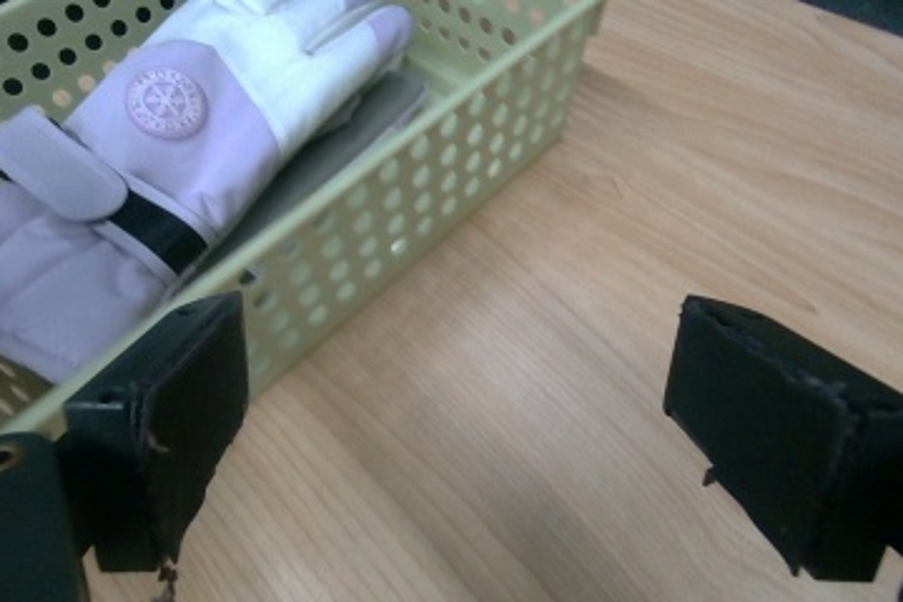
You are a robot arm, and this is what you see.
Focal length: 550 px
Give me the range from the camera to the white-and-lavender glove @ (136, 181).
About 0.200m.
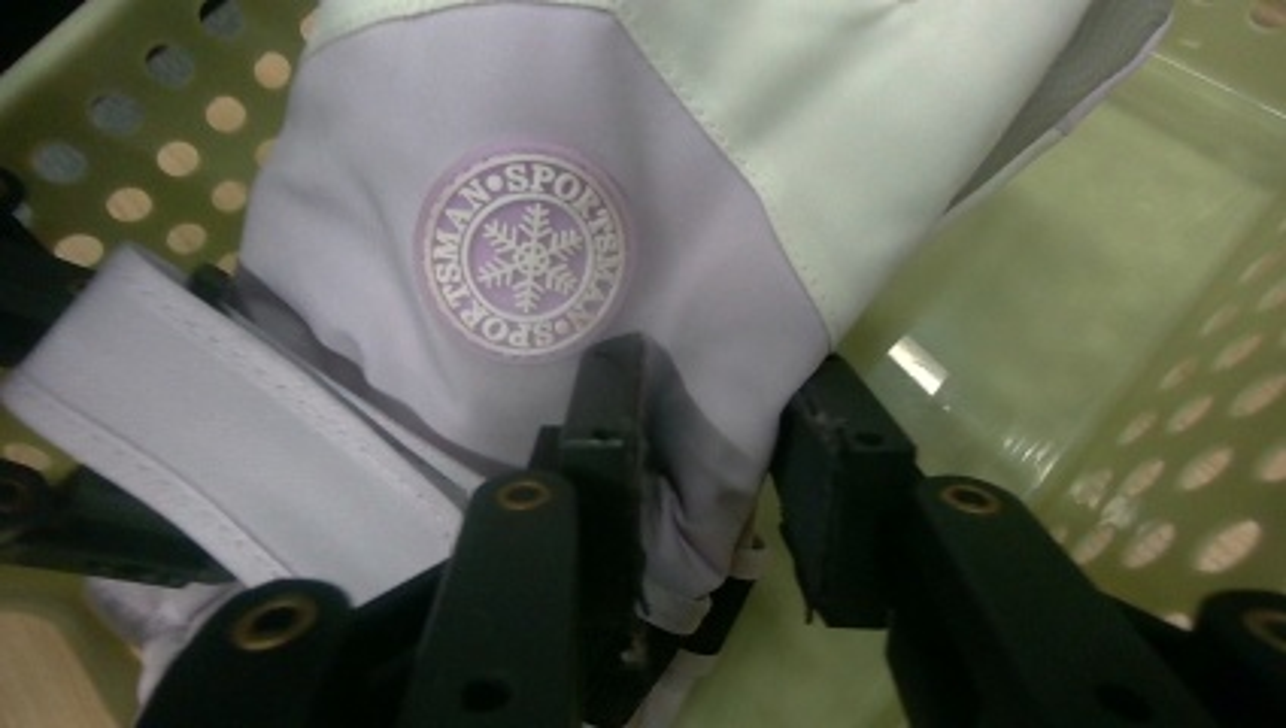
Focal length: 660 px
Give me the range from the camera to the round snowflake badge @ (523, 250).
About 0.091m.
